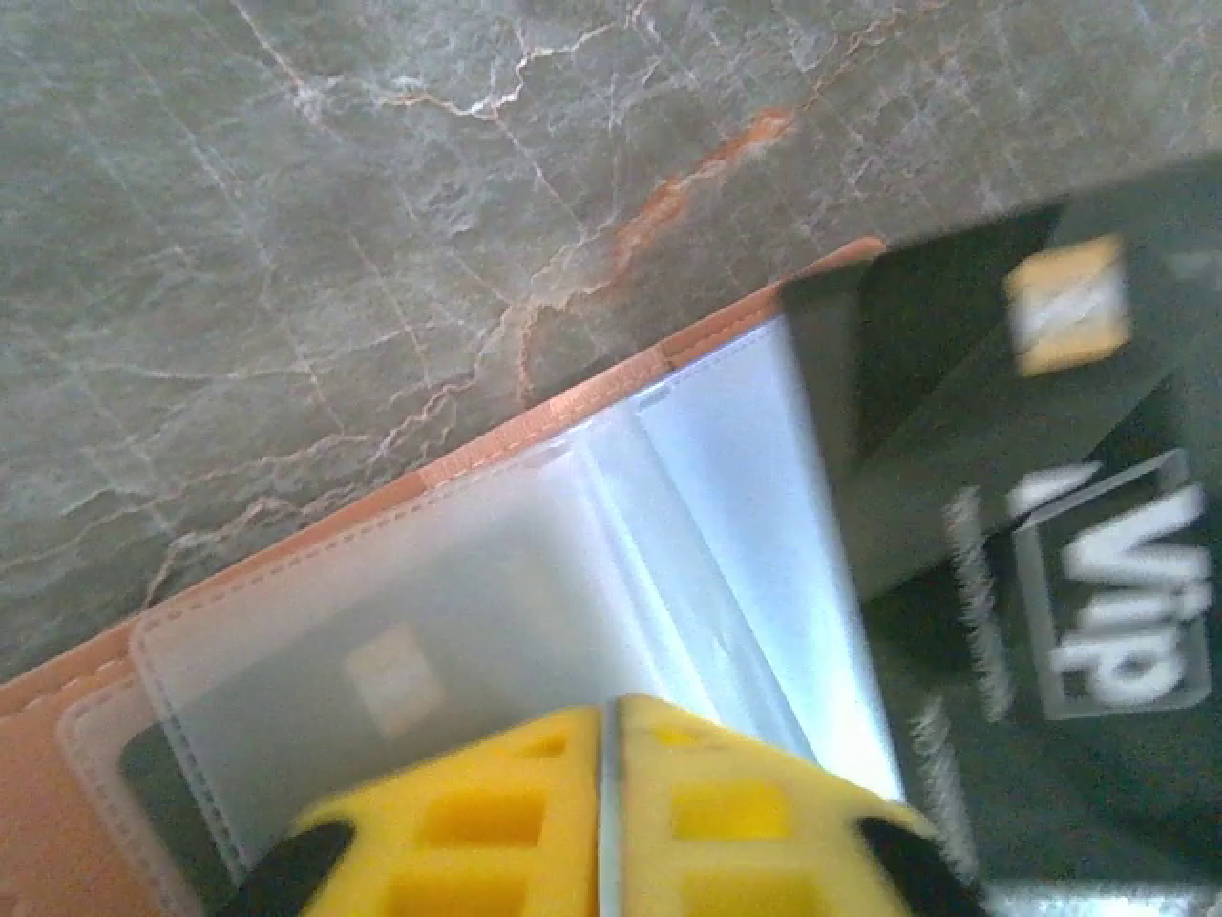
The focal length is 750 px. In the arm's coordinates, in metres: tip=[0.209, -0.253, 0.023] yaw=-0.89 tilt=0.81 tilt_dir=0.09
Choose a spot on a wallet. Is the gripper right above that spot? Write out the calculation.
Wallet: pixel (634, 535)
Spot straight below the gripper: (565, 725)
Gap right in the picture ≈ 0.011 m
Gap up in the picture ≈ 0.027 m
Picture right, in the arm's axes = (cos(yaw), sin(yaw)) = (cos(-0.89), sin(-0.89)) = (0.629, -0.777)
Picture up, in the arm's axes = (-sin(yaw), cos(yaw)) = (0.777, 0.629)
Move = gap right × picture right + gap up × picture up = 0.011 × (0.629, -0.777) + 0.027 × (0.777, 0.629) = (0.028, 0.008) m
New position = tip + move = (0.209, -0.253) + (0.028, 0.008) = (0.237, -0.245) m
Length of the move = √(0.028² + 0.008²) = 0.029 m
Lined up (within 0.02 m)? 0.029 ≥ 0.02, so no
